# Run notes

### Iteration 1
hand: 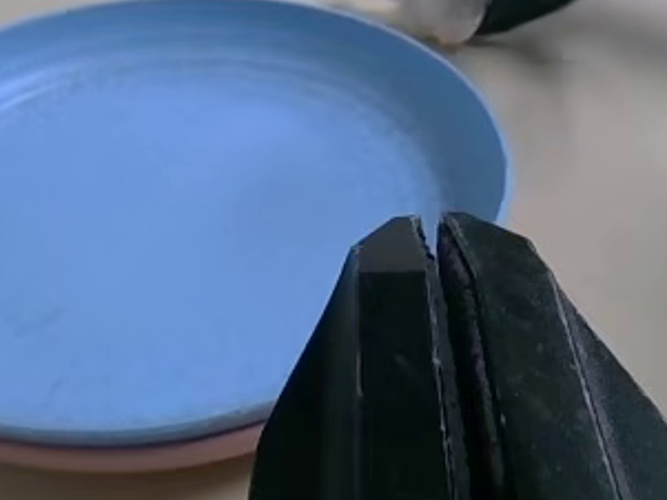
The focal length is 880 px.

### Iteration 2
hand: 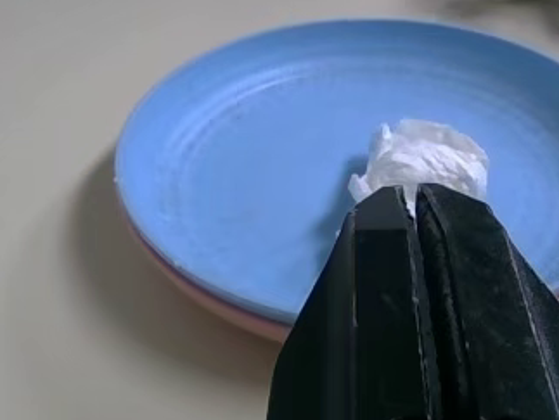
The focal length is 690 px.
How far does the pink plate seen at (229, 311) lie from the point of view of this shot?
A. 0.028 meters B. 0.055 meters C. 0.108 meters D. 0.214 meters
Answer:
D
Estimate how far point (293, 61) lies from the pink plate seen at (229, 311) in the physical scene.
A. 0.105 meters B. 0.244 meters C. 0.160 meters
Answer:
C
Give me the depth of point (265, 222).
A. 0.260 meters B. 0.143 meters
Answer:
A
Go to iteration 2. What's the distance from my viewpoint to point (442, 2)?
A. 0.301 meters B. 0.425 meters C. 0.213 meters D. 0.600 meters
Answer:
B
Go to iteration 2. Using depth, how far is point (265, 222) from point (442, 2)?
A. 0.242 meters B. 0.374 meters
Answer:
A
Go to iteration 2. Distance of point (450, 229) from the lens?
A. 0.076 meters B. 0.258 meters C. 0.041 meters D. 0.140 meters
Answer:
A
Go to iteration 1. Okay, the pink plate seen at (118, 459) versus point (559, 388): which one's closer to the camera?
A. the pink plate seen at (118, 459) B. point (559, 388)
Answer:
B
